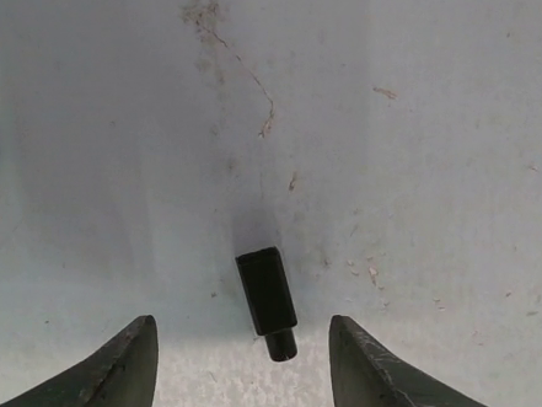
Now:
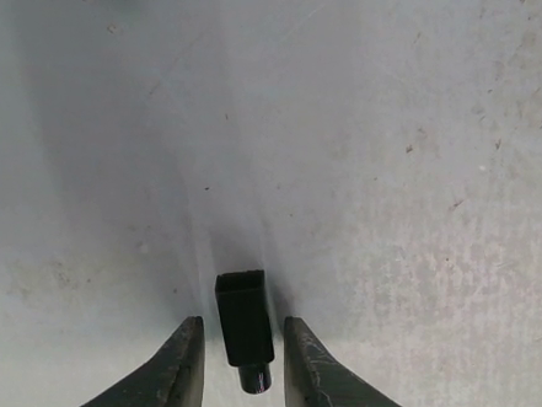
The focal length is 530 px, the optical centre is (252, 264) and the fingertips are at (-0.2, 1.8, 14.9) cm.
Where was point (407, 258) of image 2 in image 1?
[218, 382]
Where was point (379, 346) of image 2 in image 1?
out of view
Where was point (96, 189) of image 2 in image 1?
out of view
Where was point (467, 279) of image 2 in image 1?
[270, 399]
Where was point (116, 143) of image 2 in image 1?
out of view
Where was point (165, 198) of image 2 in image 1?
[10, 329]
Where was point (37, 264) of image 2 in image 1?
out of view
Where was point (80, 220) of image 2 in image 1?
out of view
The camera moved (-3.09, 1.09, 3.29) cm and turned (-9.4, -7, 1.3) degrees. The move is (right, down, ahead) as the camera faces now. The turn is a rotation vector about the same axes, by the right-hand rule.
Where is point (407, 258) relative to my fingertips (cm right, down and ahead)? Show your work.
Match in image 1: (218, 382)
Lens distortion: small
With the camera's turn undone = (218, 382) rotated by (9.4, 7, -1.3) degrees = (285, 293)
Parallax in x = 285 - 407 = -122 px
Pixels from centre = 285 - 252 = 33 px
Depth = (focal length × move right - pixels from centre × move ahead) / parallax = (530 × (-3.09) - 33 × 3.29) / (-122) = (-1637.7 - 108.57) / (-122) = -1746.27 / (-122) = 14.3 cm
Right of the camera = (x - centre x) × depth / focal length = (407 - 252) × 14.3 / 530 = 4.2 cm
Down from the camera = (y - centre y) × depth / focal length = (258 - 264) × 14.3 / 530 = -0.2 cm
From the fingertips = (right, down, depth) - fingertips = (4.2, -0.2, 14.3) - (-0.2, 1.8, 14.9) = (4.4, -2.0, -0.6) cm
Between the fingers? maybe
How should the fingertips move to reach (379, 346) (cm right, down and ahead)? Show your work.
Match in image 1: out of view, so can't triangulate
Depth by eye ≈ 15.4 cm
Right of the camera = (x - centre x) × depth / focal length = (379 - 252) × 15.4 / 530 = 3.7 cm
Down from the camera = (y - centre y) × depth / focal length = (346 - 264) × 15.4 / 530 = 2.4 cm
From the fingertips = (right, down, depth) - fingertips = (3.7, 2.4, 15.4) - (-0.2, 1.8, 14.9) = (3.9, 0.6, 0.5) cm
Between the fingers? maybe
